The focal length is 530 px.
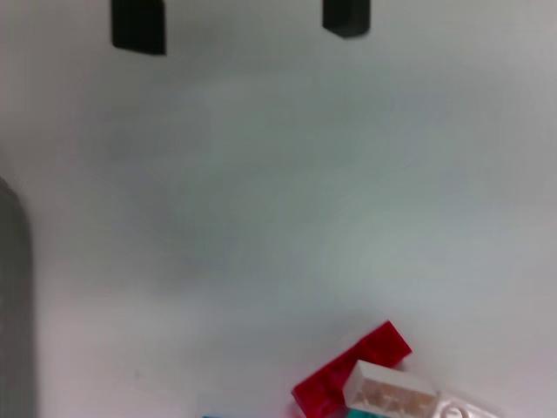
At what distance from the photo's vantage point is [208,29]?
0.926ft

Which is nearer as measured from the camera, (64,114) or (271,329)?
(271,329)

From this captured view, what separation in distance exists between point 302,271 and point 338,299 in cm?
2.0

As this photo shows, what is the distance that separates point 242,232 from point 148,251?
4.4 cm

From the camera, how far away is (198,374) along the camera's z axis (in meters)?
0.226

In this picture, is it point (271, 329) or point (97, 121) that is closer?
point (271, 329)

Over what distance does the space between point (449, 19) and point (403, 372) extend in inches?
6.77

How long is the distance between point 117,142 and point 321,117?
102mm

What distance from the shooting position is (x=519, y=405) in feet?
0.685

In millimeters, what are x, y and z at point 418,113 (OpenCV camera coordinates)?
(69, -47, 252)

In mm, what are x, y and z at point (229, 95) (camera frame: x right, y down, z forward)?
(-22, -59, 267)

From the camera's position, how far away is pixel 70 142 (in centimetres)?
26.9

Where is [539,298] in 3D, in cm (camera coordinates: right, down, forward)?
(10.9, 3.5, 22.0)

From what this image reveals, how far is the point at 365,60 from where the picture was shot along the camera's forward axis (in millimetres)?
265

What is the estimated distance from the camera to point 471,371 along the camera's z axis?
0.704ft

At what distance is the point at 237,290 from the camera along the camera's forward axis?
0.235 meters

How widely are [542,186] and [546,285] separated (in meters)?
0.044

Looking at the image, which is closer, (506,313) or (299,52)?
(506,313)

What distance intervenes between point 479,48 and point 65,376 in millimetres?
244

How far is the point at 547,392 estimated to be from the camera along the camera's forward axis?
20.9 cm

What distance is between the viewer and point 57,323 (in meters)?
0.240
